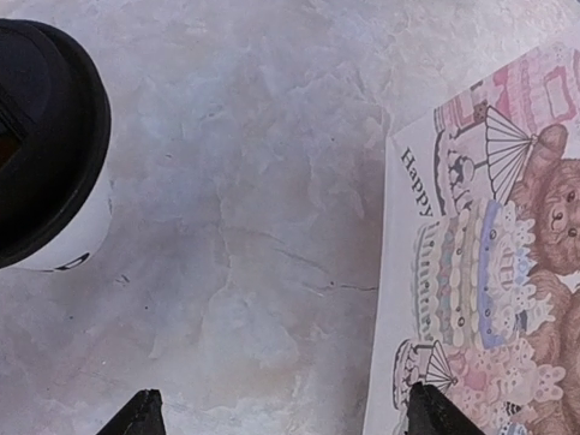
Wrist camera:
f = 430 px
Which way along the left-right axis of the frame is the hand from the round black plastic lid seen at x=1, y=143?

Right.

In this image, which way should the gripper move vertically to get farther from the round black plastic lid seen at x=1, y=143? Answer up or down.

Down.

